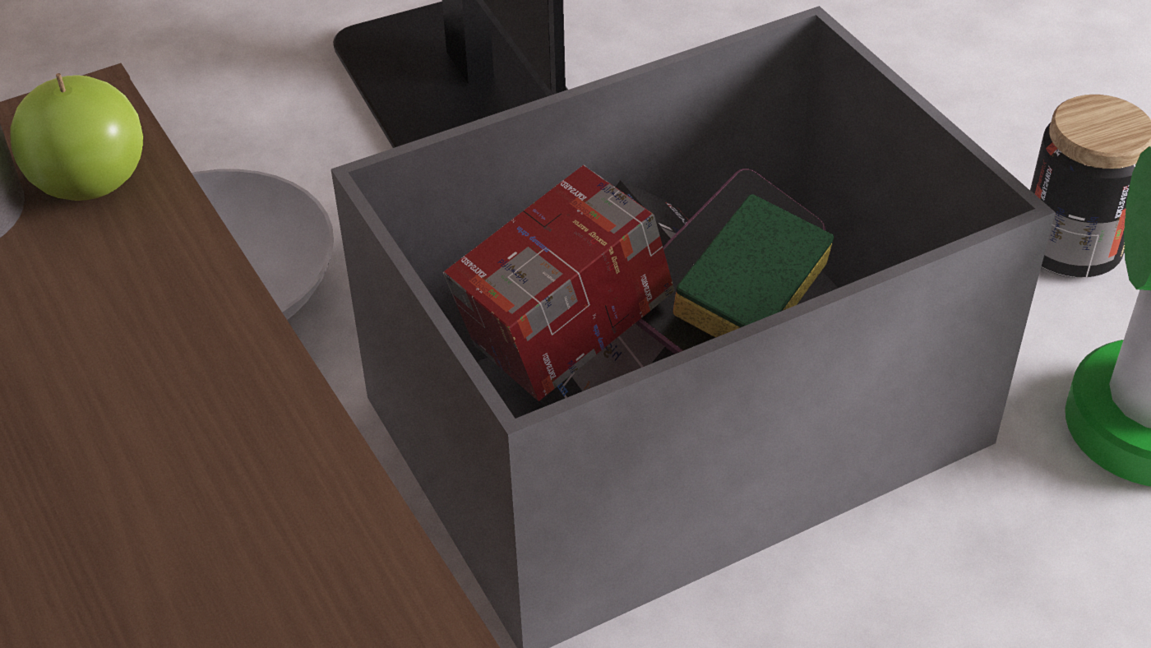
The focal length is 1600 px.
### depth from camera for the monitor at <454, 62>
approx. 147.4 cm

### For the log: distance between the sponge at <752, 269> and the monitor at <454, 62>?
approx. 55.0 cm

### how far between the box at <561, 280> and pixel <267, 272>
approx. 40.6 cm

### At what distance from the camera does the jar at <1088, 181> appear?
approx. 119.9 cm

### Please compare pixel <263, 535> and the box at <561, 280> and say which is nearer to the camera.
pixel <263, 535>

